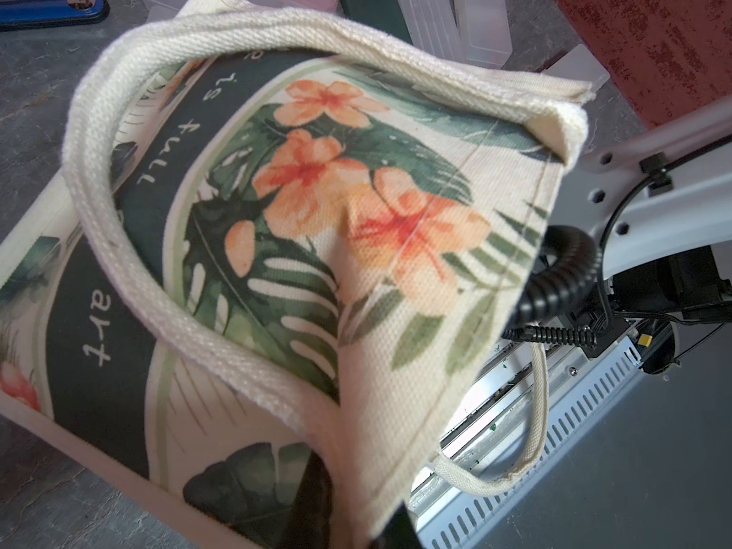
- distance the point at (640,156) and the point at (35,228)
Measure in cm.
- 32.9 cm
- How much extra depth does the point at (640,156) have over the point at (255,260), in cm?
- 4.9 cm
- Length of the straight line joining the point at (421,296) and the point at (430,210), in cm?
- 2.6 cm
